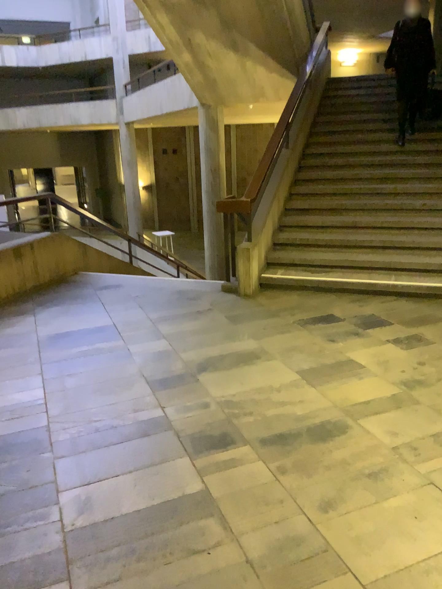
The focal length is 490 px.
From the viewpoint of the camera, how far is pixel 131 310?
436 cm

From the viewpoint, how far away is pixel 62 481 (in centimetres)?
219

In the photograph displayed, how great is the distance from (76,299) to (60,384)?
179cm

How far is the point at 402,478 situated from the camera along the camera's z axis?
2.13 m

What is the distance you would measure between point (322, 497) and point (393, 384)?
113cm

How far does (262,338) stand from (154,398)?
43.6 inches

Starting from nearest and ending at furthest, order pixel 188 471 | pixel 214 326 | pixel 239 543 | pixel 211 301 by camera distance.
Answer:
pixel 239 543 < pixel 188 471 < pixel 214 326 < pixel 211 301

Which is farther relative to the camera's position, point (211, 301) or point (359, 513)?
point (211, 301)

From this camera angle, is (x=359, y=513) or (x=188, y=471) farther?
(x=188, y=471)

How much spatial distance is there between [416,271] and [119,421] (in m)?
3.27

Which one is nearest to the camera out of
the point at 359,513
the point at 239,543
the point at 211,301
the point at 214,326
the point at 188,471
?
the point at 239,543

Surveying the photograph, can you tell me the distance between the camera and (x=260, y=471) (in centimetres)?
220

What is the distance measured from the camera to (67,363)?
334 cm

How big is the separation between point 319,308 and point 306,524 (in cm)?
254

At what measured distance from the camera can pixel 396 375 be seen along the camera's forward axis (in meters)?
3.05

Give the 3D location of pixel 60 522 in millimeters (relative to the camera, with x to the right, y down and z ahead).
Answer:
(-640, 936, 1947)

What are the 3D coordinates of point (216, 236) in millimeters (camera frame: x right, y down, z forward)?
(-36, -507, 4840)

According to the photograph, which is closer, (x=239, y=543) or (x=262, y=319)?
(x=239, y=543)

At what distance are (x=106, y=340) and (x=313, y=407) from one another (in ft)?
5.68

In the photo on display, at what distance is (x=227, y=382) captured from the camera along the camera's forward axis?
3.04 metres

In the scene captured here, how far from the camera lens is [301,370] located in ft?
10.3

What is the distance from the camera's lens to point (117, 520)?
195 cm

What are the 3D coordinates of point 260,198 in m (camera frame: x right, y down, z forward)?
(0.40, -0.91, 4.90)
